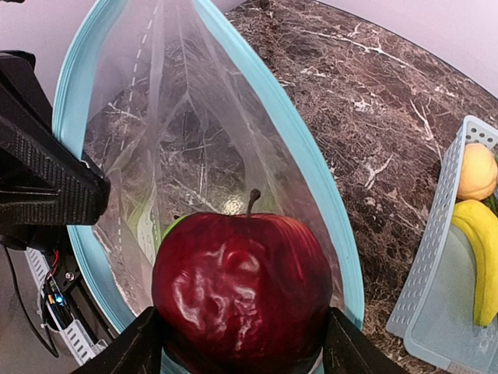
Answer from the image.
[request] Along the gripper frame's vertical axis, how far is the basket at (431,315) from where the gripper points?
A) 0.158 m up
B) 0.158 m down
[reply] B)
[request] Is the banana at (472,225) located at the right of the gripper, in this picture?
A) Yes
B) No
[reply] A)
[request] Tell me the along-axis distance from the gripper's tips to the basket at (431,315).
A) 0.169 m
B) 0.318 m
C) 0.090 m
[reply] C)
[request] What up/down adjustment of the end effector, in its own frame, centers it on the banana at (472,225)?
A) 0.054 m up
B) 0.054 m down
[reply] B)
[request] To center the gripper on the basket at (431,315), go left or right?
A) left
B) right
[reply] B)
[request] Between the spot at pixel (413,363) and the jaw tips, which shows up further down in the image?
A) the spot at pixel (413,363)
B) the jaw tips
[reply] A)
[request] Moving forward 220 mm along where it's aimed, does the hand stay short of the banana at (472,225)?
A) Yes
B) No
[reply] B)
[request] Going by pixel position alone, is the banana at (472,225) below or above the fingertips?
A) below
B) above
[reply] B)
